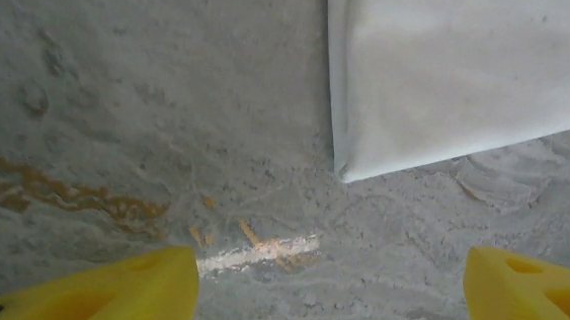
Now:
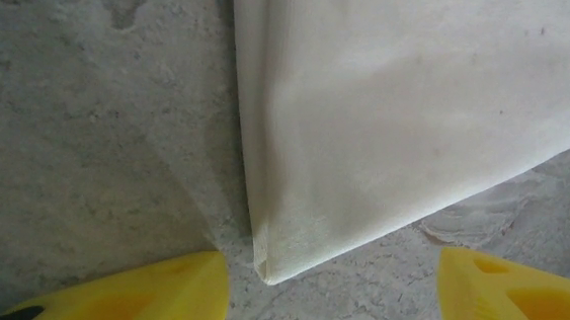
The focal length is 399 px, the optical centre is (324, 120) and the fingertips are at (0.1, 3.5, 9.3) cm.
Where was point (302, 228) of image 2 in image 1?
[372, 133]
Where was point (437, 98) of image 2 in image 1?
[465, 60]
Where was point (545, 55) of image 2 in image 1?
[548, 37]
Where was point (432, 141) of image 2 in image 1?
[463, 91]
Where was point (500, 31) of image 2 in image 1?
[510, 16]
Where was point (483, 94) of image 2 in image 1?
[500, 62]
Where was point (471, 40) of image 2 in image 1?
[488, 19]
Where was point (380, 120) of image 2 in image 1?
[423, 69]
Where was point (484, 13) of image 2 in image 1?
[496, 1]
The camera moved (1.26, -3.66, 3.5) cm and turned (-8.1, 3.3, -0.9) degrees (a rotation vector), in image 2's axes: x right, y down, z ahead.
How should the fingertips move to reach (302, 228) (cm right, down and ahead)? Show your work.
In image 1: (372, 133)
Lens distortion: small
Corrected for the turn = (372, 133) rotated by (8.1, -3.3, 0.9) degrees = (349, 77)
Parallax in y = 77 - 228 = -151 px
Pixels from centre = 77 - 120 = -43 px
Depth = (focal length · move down - pixels from centre · move ahead) / parallax = (399 · (-3.66) - (-43) · 3.5) / (-151) = (-1460.34 - (-150.5)) / (-151) = -1309.84 / (-151) = 8.7 cm
Right of the camera = (x - centre x) · depth / focal length = (302 - 324) · 8.7 / 399 = -0.5 cm
Down from the camera = (y - centre y) · depth / focal length = (228 - 120) · 8.7 / 399 = 2.4 cm
From the fingertips = (right, down, depth) - fingertips = (-0.5, 2.4, 8.7) - (0.1, 3.5, 9.3) = (-0.6, -1.1, -0.6) cm
Is that point where the fingertips would close? maybe
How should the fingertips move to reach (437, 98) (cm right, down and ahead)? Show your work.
In image 1: (465, 60)
Lens distortion: small
Corrected for the turn = (465, 60) rotated by (8.1, -3.3, 0.9) degrees = (445, 4)
Parallax in y = 4 - 98 = -94 px
Pixels from centre = 4 - 120 = -116 px
Depth = (focal length · move down - pixels from centre · move ahead) / parallax = (399 · (-3.66) - (-116) · 3.5) / (-94) = (-1460.34 - (-406)) / (-94) = -1054.34 / (-94) = 11.2 cm
Right of the camera = (x - centre x) · depth / focal length = (437 - 324) · 11.2 / 399 = 3.2 cm
Down from the camera = (y - centre y) · depth / focal length = (98 - 120) · 11.2 / 399 = -0.6 cm
From the fingertips = (right, down, depth) - fingertips = (3.2, -0.6, 11.2) - (0.1, 3.5, 9.3) = (3.1, -4.1, 1.9) cm
Is that point where the fingertips would close? no
